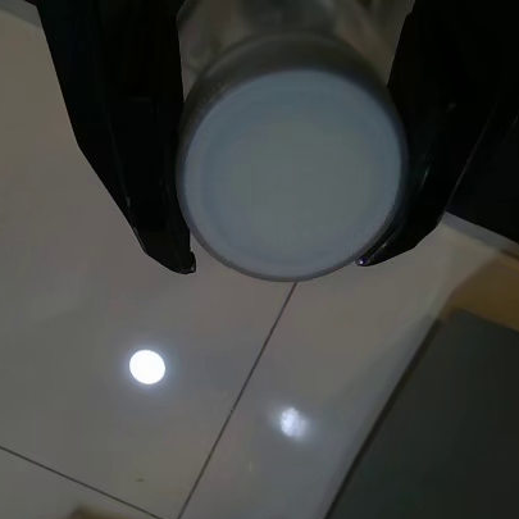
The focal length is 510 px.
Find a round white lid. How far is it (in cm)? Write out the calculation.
Pixel: (291, 160)
Edges: (179, 169), (400, 178)
Apparent size = √((400 − 179)² + (178 − 169)²) = 221 px
Actual size ≈ 3.3 cm
Depth = focal length × actual size / apparent size = 510 × 3.3 / 221 = 7.6 cm
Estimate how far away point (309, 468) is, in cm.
80.1
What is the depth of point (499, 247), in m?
0.730
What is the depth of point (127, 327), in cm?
76.6
